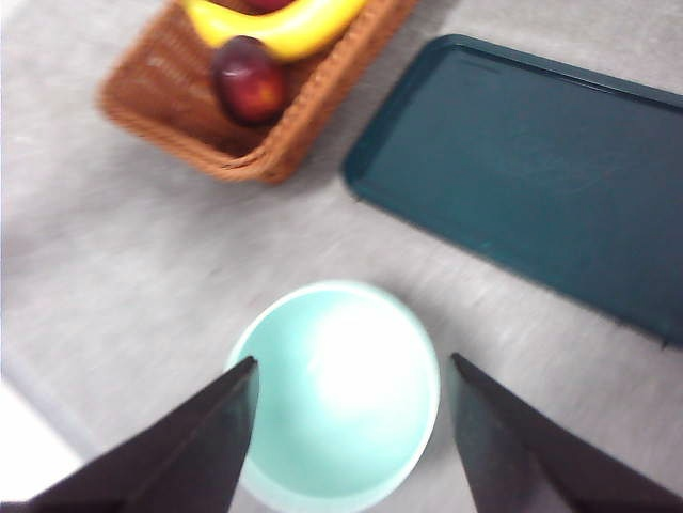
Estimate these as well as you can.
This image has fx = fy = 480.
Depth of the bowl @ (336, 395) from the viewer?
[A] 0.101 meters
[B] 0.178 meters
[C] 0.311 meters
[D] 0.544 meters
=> C
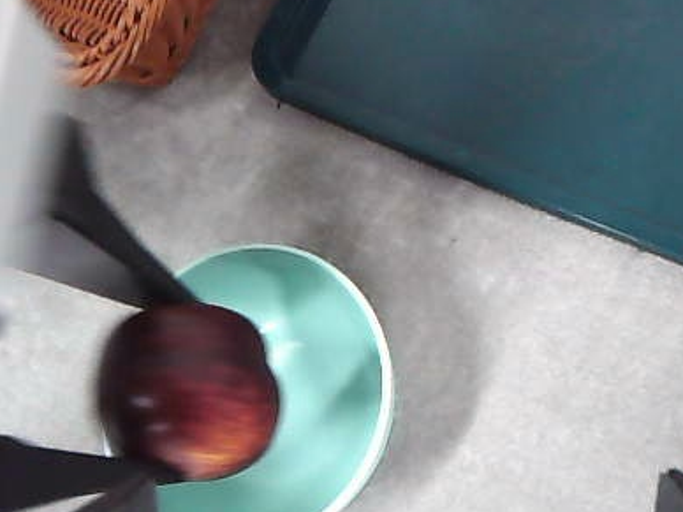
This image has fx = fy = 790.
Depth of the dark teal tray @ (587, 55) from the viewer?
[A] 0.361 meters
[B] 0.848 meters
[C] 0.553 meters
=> A
